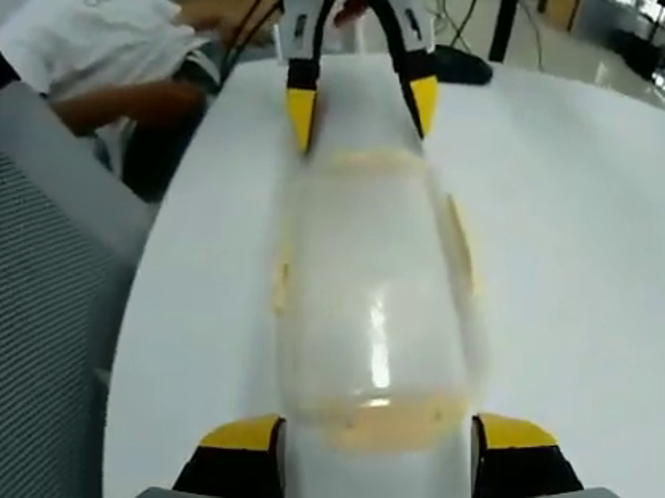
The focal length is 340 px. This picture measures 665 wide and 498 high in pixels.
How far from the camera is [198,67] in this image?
2.122 ft

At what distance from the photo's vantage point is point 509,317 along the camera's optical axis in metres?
0.17

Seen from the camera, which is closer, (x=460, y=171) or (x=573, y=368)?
(x=573, y=368)

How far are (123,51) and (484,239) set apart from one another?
748mm

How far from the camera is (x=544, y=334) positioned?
16.7 centimetres

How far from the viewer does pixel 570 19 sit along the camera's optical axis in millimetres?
2822

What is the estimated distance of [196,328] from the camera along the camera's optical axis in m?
0.19

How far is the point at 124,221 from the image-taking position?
222mm

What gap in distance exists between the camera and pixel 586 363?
0.15 m

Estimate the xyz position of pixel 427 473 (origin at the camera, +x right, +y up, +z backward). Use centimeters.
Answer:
(4.3, -10.9, -13.3)

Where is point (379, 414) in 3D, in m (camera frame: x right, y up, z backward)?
(0.022, -0.082, -0.152)

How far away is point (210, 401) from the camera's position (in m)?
0.16

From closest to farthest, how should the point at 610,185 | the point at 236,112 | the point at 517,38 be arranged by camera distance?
1. the point at 610,185
2. the point at 236,112
3. the point at 517,38

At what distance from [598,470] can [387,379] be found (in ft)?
0.46

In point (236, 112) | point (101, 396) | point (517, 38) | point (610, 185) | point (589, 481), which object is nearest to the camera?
point (589, 481)

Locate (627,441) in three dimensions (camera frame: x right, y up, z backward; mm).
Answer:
(172, -117, -117)

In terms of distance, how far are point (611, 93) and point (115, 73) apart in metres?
0.91

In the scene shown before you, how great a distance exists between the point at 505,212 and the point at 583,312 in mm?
92

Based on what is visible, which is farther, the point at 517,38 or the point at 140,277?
the point at 517,38

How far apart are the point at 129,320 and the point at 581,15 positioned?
5.16 metres

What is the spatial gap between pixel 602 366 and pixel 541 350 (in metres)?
0.05

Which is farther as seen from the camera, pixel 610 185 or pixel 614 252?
pixel 610 185

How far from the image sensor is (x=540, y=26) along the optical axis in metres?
3.00
